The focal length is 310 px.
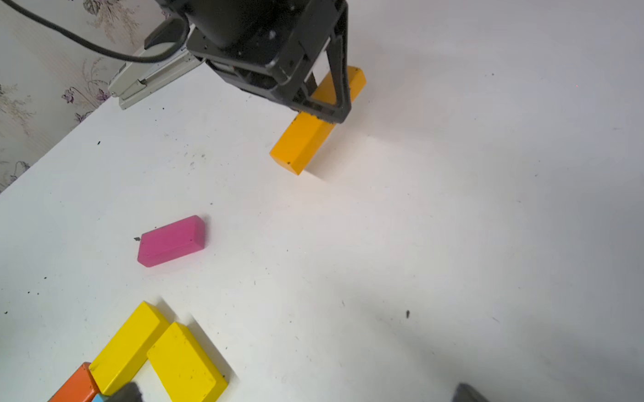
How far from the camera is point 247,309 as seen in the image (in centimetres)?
22.3

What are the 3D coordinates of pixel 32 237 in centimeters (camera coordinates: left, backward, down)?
(35.7, -34.0, 4.1)

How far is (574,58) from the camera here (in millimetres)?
279

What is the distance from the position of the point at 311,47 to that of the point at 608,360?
0.21 metres

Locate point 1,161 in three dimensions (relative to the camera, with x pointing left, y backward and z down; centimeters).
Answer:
(52.7, -45.6, -6.1)

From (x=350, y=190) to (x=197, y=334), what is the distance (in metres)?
0.16

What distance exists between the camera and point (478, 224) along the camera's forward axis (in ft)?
0.72

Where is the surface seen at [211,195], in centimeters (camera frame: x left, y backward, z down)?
(11.1, -30.0, -0.5)

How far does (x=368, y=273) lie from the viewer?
21.7 centimetres

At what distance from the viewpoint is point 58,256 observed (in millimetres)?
311

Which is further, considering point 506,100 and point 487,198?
point 506,100

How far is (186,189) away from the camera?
1.031 ft

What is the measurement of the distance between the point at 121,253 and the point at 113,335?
8.0cm

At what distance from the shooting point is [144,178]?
1.127 feet

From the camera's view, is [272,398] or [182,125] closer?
[272,398]

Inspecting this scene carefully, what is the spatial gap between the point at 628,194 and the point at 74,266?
0.46 meters

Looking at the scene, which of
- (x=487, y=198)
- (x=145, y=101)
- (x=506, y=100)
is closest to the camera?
(x=487, y=198)

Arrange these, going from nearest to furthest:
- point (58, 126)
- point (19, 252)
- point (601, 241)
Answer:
1. point (601, 241)
2. point (19, 252)
3. point (58, 126)

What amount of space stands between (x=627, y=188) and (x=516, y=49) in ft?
0.49

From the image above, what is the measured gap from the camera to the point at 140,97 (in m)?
0.45

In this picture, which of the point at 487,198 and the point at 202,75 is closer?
the point at 487,198

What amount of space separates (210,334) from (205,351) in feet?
0.04

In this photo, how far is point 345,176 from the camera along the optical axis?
10.59 inches
